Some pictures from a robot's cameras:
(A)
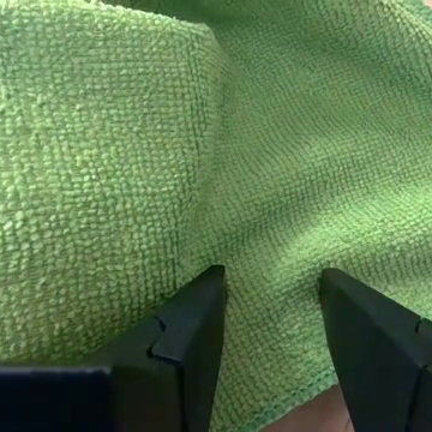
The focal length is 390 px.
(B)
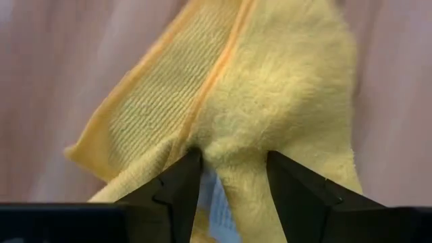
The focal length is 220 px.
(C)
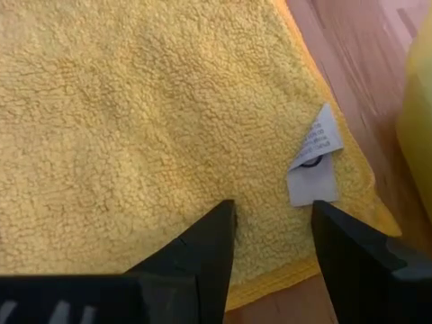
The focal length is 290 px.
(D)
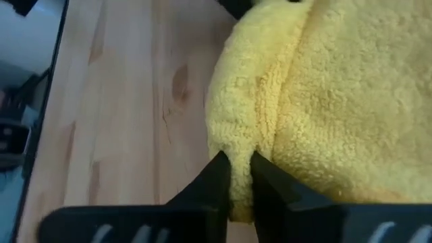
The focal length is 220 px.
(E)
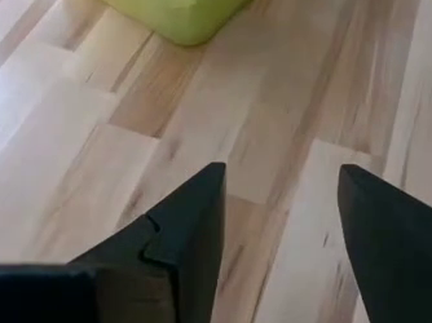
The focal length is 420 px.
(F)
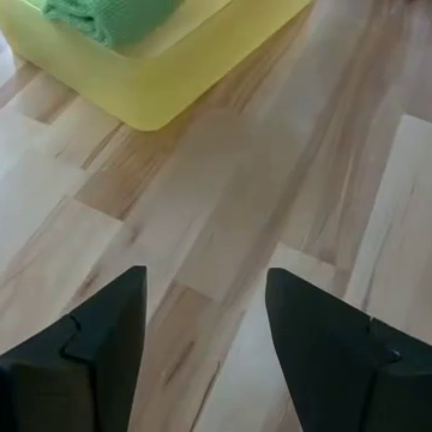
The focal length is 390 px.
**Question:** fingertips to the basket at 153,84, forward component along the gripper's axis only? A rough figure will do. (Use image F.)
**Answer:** 153 mm

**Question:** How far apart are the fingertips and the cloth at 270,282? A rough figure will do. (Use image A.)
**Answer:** 7 mm

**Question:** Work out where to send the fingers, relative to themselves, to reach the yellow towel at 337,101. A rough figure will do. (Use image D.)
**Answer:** Right: 45 mm, up: 29 mm, forward: 4 mm

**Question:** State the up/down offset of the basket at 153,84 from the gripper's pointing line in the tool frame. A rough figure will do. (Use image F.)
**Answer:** Up: 52 mm

